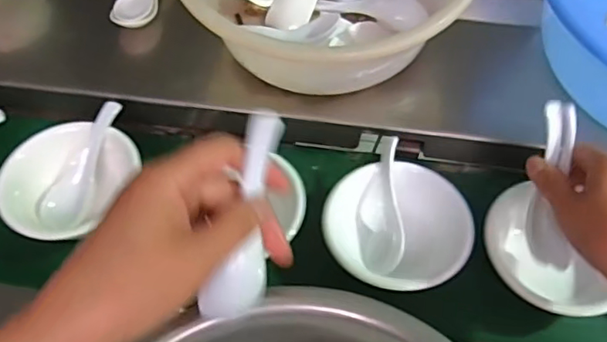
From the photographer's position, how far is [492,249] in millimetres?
450

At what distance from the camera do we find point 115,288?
0.24m

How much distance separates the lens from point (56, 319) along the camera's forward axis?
0.780 ft

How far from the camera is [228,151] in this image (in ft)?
0.96

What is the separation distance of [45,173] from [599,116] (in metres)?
0.49

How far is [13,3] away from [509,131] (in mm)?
567

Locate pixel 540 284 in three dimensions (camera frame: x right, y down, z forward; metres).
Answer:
(0.192, 0.092, 0.469)

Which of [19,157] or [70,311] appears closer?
[70,311]

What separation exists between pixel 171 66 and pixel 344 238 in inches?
9.86

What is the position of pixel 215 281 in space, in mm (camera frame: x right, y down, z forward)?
(-46, 58, 303)

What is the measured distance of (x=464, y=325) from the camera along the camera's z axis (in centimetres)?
45.7

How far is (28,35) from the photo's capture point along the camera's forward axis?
2.114 ft

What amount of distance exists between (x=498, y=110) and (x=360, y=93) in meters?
0.19

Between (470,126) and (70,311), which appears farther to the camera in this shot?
(470,126)

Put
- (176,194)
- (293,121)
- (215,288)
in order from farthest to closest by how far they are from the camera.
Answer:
(293,121) > (215,288) > (176,194)

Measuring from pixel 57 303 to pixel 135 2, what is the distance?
1.362 feet

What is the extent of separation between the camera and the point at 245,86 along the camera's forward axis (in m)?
0.56

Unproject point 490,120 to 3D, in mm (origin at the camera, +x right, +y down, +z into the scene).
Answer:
(211, -57, 654)

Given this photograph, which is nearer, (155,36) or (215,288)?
(215,288)

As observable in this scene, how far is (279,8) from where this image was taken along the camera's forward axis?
58.0cm

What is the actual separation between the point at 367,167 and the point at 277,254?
192 millimetres

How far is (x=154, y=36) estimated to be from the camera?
1.990 feet

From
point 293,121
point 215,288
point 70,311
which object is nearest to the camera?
point 70,311
